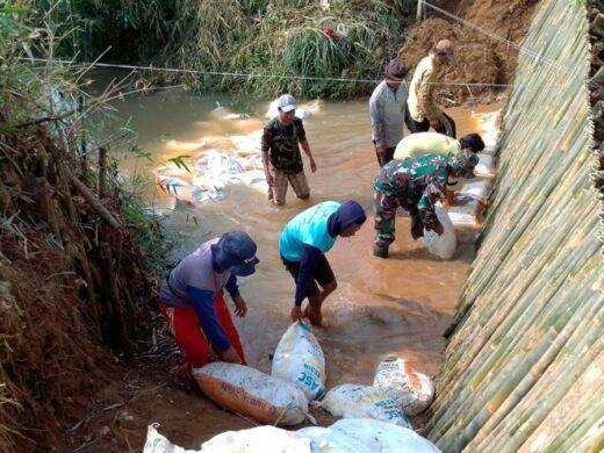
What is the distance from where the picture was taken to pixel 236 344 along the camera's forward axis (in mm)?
4403

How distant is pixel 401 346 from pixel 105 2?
8.87 metres

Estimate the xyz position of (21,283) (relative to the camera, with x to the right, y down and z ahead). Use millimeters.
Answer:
(-1352, 277, 3116)

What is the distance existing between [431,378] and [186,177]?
4318 mm

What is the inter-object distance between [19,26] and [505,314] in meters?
2.88

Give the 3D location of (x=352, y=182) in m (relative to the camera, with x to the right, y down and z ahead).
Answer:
(0.56, -0.49, 7.29)

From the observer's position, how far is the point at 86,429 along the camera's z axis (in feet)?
10.9

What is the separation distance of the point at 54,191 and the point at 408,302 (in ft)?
9.45

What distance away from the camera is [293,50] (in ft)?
32.2

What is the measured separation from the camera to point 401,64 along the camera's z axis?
235 inches

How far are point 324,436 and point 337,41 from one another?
791 centimetres

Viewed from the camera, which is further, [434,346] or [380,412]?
[434,346]

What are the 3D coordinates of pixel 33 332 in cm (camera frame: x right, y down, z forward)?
(-129, 51, 311)

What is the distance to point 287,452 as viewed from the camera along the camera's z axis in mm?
2558

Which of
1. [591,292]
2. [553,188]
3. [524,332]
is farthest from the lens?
[553,188]

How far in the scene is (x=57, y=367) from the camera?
3313 millimetres

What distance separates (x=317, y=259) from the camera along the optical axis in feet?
14.7

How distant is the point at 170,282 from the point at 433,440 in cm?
182

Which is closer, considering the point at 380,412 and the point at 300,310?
the point at 380,412

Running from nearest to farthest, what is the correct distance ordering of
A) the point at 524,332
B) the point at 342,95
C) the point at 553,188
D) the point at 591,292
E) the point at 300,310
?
the point at 591,292 < the point at 524,332 < the point at 553,188 < the point at 300,310 < the point at 342,95

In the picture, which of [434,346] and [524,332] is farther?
[434,346]

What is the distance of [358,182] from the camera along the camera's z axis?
7.26 m

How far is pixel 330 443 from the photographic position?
2.73 metres
